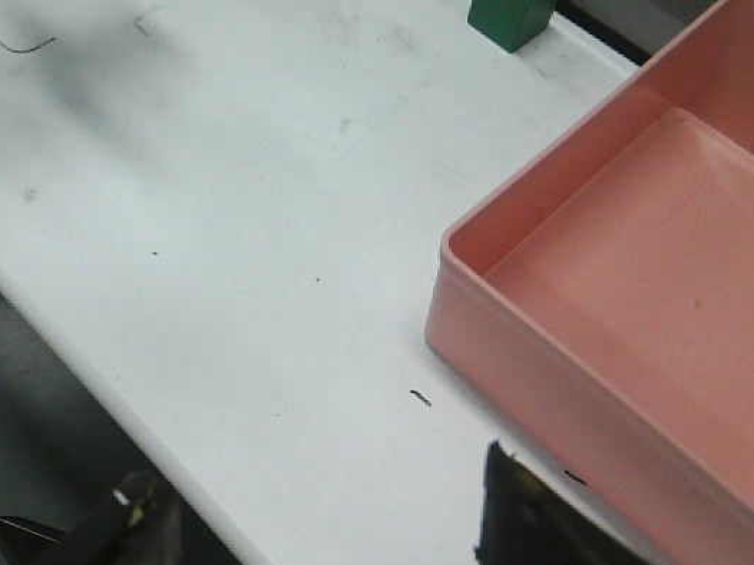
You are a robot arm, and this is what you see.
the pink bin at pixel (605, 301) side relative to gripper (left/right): Right.
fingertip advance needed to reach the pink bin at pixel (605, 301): 13.5 in.
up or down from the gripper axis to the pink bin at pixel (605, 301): Down.
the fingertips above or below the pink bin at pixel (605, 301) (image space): Below.
